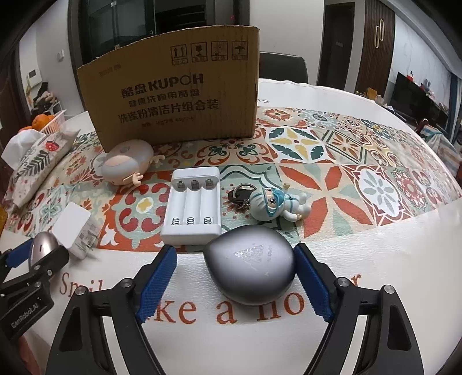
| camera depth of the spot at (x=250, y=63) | 15.2 centimetres. |
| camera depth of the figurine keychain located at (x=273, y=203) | 13.0 centimetres. |
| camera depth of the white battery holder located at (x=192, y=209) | 14.7 centimetres. |
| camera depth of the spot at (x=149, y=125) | 20.0 centimetres. |
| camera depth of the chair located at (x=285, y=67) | 60.2 centimetres. |
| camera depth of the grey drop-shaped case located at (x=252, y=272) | 9.5 centimetres. |
